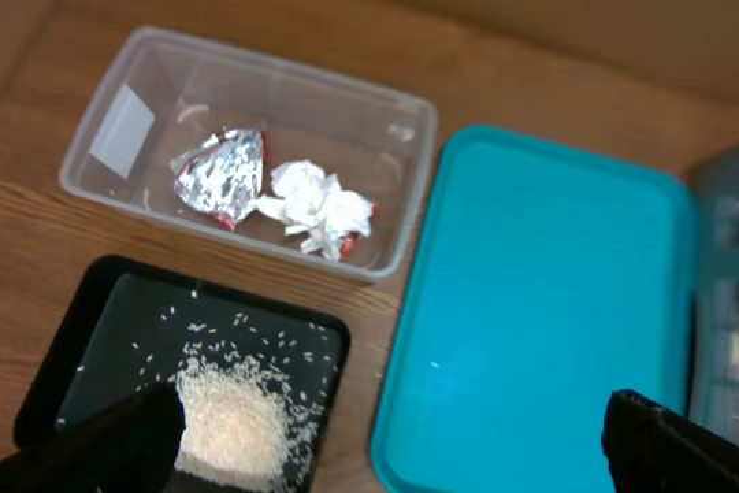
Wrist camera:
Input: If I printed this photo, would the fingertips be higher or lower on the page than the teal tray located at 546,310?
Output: lower
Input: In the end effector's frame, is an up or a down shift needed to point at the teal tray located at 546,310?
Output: down
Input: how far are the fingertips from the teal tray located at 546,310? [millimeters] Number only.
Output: 430
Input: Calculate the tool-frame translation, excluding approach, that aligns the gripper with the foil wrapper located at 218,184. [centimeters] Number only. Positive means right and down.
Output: [-18.9, 7.5]
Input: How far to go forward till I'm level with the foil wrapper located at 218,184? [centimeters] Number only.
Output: 38.2
